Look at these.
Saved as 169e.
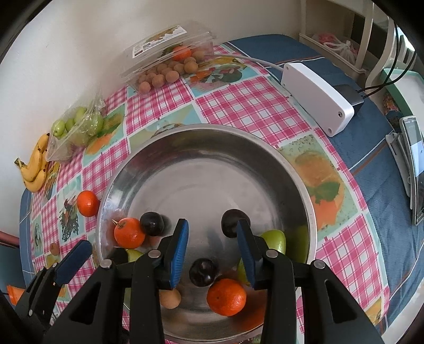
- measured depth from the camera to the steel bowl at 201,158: 0.187 m
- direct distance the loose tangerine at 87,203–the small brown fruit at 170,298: 0.166 m
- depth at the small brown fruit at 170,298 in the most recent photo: 0.127 m
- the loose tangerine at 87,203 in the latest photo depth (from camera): 0.179 m
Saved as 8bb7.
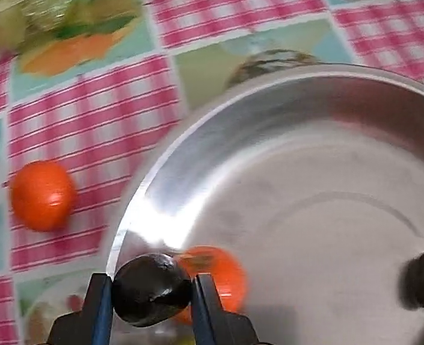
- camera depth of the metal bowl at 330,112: 0.194 m
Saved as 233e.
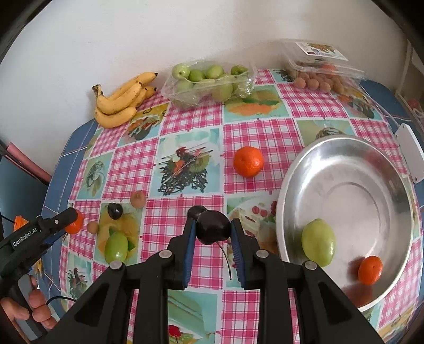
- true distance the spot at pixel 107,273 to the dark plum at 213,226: 0.079 m
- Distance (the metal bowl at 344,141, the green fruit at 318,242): 0.146 m
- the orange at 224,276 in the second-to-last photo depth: 0.151 m
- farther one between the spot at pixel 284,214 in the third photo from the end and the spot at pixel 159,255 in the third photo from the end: the spot at pixel 284,214 in the third photo from the end
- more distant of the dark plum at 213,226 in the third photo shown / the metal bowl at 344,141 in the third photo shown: the metal bowl
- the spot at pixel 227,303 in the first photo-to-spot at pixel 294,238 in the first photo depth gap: 0.020 m
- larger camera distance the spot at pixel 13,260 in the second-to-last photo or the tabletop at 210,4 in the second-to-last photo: the tabletop at 210,4 in the second-to-last photo
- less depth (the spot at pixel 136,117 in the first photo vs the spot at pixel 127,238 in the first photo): the spot at pixel 127,238 in the first photo
